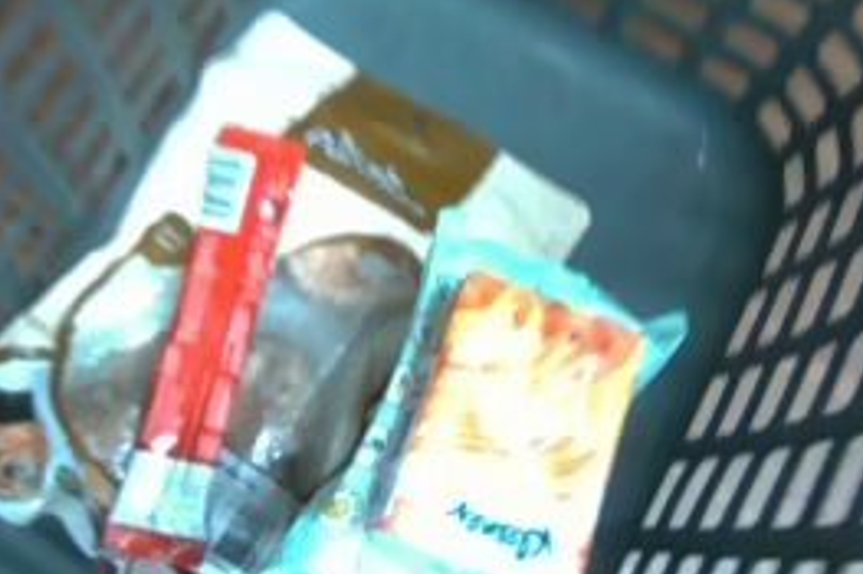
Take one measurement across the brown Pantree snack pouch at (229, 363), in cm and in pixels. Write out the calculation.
Physical size: about 21.0 cm
Edge pixels: (94, 556), (413, 102)
Apparent size = sqrt((413 - 94)^2 + (556 - 102)^2) = 555 px
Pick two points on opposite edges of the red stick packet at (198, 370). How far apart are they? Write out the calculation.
Physical size: about 15.6 cm
Edge pixels: (151, 558), (258, 135)
Apparent size = sqrt((258 - 151)^2 + (558 - 135)^2) = 436 px
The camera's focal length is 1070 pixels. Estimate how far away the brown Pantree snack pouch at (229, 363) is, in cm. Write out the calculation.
Distance from the camera = focal length * physical size / apparent size = 1070 * 21.0 / 555 = 40.5 cm
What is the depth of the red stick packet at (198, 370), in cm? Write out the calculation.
Distance from the camera = focal length * physical size / apparent size = 1070 * 15.6 / 436 = 38.3 cm
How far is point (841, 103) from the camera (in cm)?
38.0
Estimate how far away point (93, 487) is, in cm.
36.1
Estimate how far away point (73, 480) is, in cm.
36.2
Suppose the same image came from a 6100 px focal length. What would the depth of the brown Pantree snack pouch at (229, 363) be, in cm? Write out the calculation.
Distance from the camera = focal length * physical size / apparent size = 6100 * 21.0 / 555 = 230.8 cm
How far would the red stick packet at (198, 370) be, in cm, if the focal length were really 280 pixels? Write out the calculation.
Distance from the camera = focal length * physical size / apparent size = 280 * 15.6 / 436 = 10.0 cm
